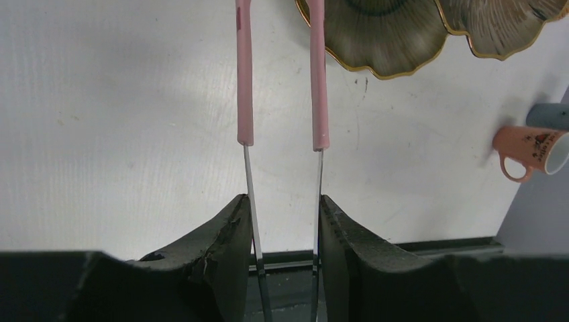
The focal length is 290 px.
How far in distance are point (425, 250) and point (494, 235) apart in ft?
0.774

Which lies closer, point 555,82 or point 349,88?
point 349,88

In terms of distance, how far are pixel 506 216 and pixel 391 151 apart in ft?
1.609

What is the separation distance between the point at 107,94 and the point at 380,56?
0.886 feet

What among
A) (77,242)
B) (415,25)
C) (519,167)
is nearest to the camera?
(77,242)

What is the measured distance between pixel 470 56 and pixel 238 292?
466 mm

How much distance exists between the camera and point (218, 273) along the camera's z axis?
2.91 inches

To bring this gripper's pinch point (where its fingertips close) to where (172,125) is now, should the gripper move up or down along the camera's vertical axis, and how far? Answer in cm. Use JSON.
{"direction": "up", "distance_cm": 5.5}

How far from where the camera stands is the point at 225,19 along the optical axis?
0.854ft

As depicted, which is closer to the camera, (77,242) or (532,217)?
(77,242)

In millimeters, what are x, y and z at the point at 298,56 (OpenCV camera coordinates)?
(10, -113, 303)

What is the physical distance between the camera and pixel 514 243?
27.23 inches

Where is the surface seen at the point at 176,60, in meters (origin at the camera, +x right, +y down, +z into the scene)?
(-0.099, -0.091, 0.254)

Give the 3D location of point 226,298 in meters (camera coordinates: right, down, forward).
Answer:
(-0.018, 0.039, 0.084)

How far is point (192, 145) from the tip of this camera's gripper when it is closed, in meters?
0.170

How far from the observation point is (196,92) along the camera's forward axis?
27.1cm

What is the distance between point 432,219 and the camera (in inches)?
20.44

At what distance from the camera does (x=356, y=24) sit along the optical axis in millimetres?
306

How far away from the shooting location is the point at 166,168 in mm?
283

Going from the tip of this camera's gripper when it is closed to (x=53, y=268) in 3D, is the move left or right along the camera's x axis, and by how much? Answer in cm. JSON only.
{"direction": "left", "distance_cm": 2.5}

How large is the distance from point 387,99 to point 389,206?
0.170 meters

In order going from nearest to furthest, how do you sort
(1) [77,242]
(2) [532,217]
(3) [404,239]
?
(1) [77,242]
(3) [404,239]
(2) [532,217]

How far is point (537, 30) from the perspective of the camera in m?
0.233

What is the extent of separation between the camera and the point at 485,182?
55.5cm

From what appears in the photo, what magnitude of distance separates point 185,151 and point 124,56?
0.096 m

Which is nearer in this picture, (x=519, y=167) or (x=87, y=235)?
(x=87, y=235)

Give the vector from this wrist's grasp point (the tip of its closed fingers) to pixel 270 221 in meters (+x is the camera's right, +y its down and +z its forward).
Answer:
(-0.021, 0.052, 0.212)
